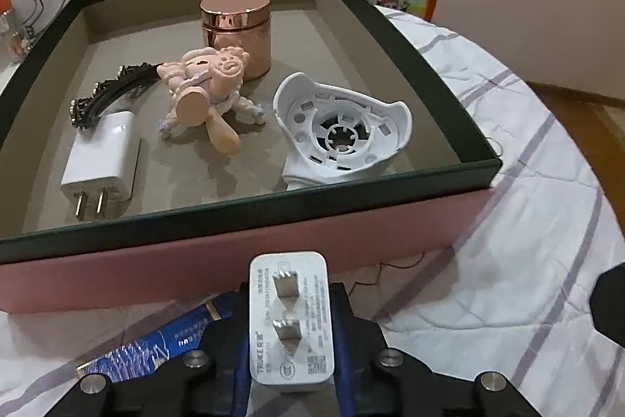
The real-world width of the white charger block seen at (x=291, y=331) is close to 2.3 centimetres.
The depth of the white charger block seen at (x=291, y=331) is 8.7 centimetres.
Along the camera's viewing axis, the rose-gold canister seen at (x=233, y=16) is 18.0 centimetres out.
